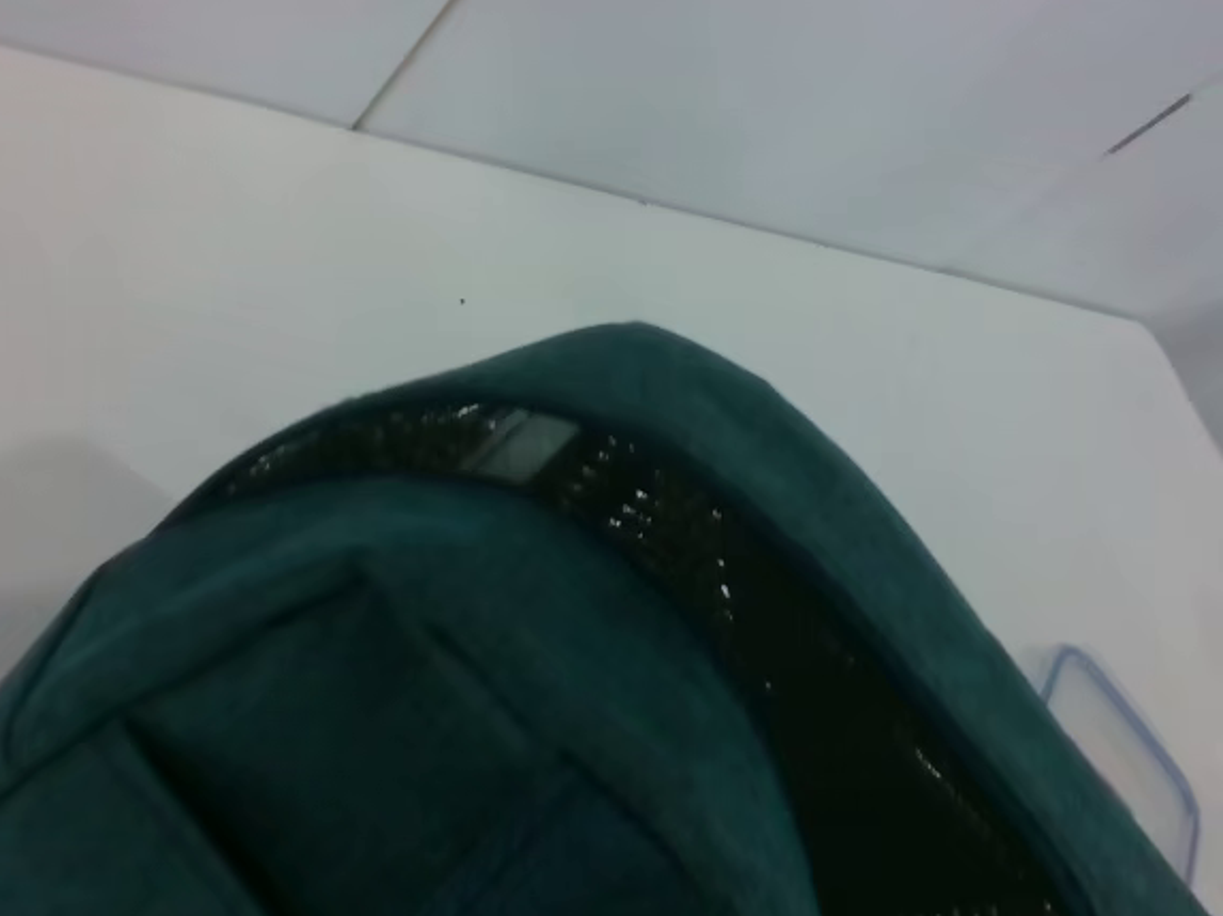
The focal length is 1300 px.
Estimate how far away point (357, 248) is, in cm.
44.2
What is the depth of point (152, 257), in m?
0.385
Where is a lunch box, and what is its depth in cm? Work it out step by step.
Pixel: (1138, 739)
Endpoints: (1050, 656), (1198, 846)
Apparent size = sqrt((1198 - 1050)^2 + (846 - 656)^2) = 241 px
True size ≈ 11.1 cm
Depth = focal length * true size / apparent size = 1300 * 11.1 / 241 = 59.9 cm
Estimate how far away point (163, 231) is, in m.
0.392
